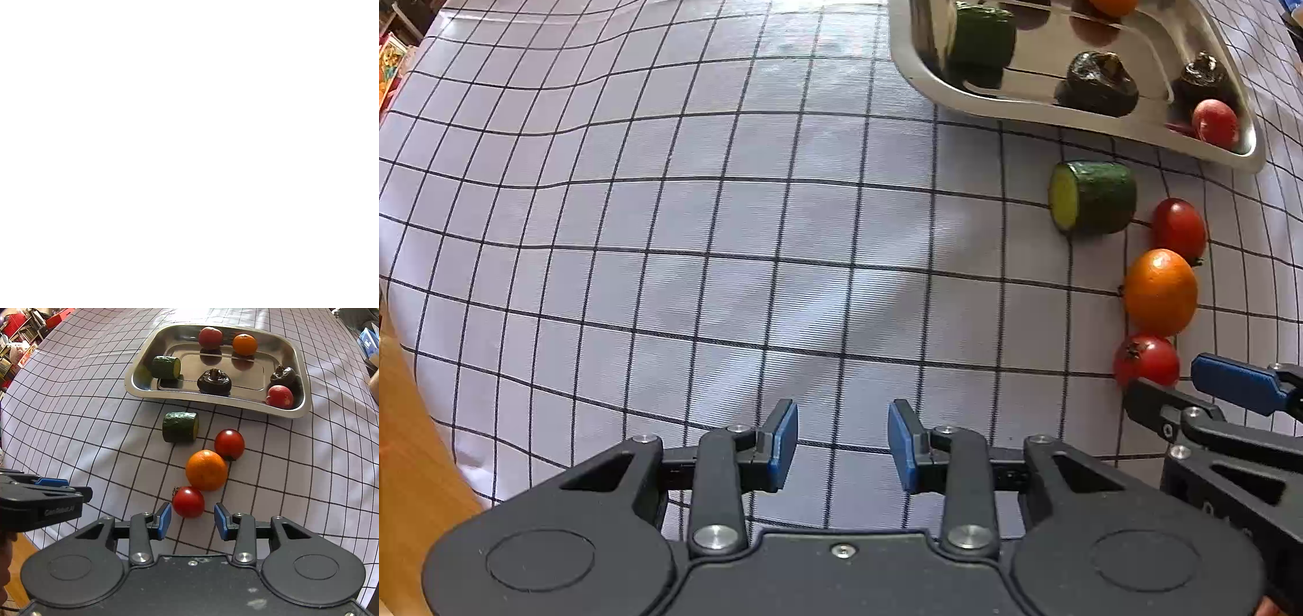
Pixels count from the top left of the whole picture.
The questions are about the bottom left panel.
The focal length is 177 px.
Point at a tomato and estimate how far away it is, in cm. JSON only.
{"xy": [228, 444], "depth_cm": 18.2}
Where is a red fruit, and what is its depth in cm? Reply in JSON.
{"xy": [210, 337], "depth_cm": 23.3}
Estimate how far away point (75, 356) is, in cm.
32.2
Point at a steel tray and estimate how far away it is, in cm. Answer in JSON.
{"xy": [133, 383], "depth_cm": 21.4}
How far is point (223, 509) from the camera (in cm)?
11.9
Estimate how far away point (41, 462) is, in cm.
23.6
